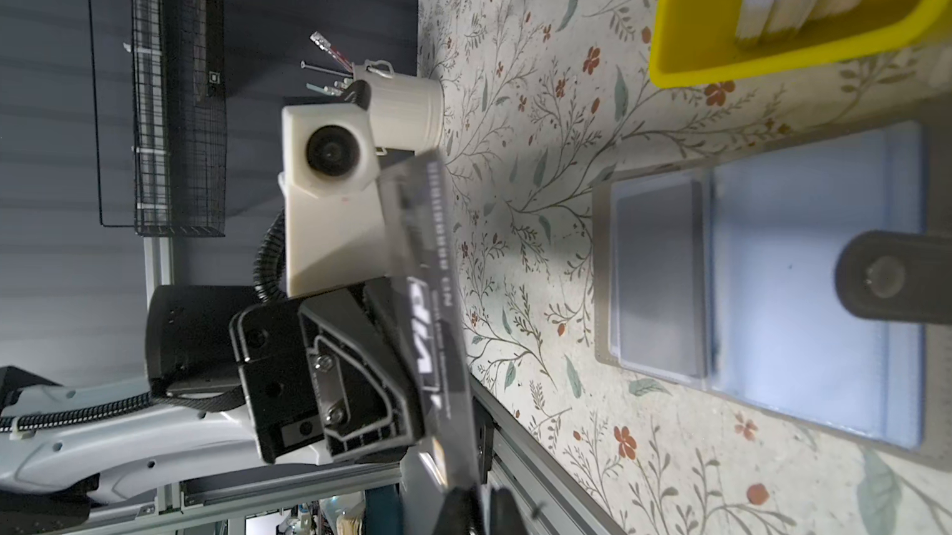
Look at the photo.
> Robot, is the yellow tray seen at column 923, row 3 under 0.1 metres from your finger tips? (Y/N)
N
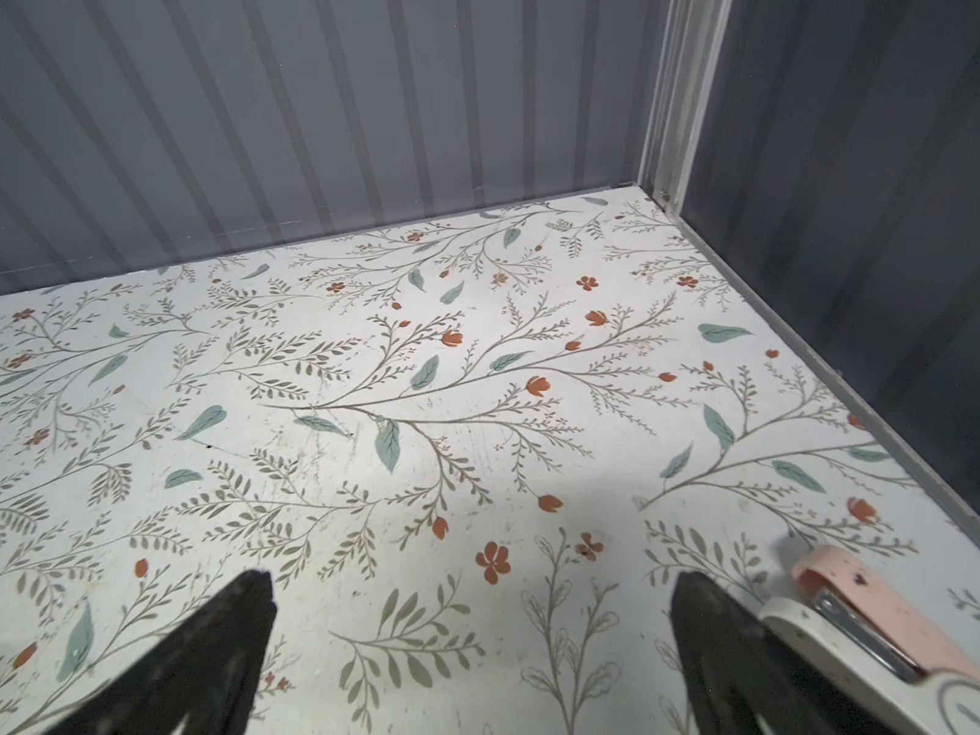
> Robot, is the pink stapler under 0.08 metres from your finger tips? (Y/N)
N
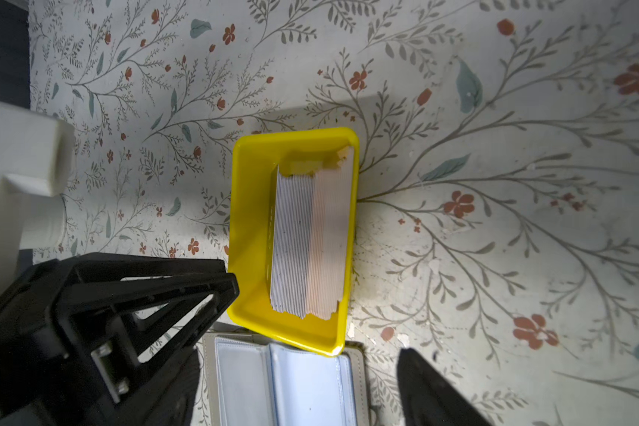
> Robot, is the yellow tray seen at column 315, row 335 under 0.04 metres from your finger tips? (Y/N)
N
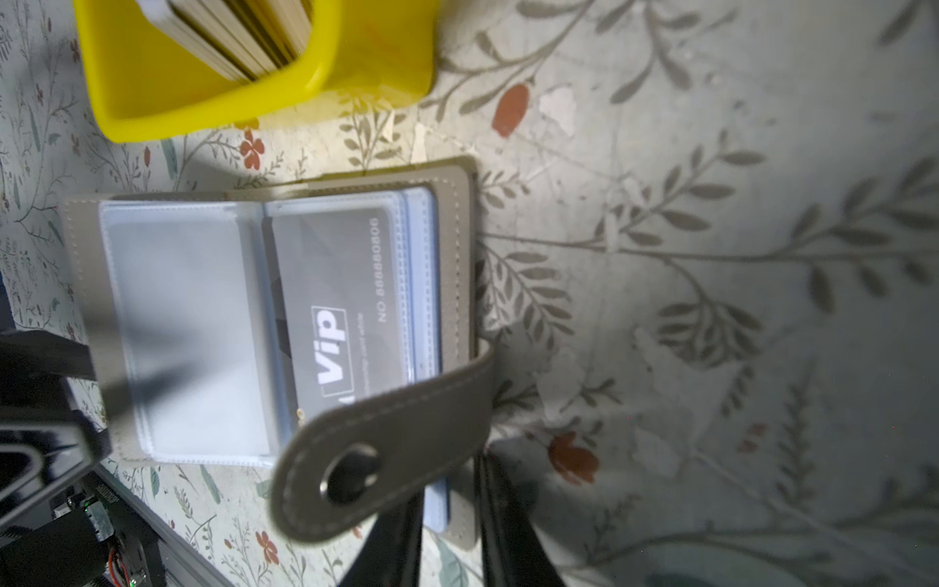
> Robot, is the yellow plastic tray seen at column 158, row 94 under 0.081 metres from your finger tips? (Y/N)
N
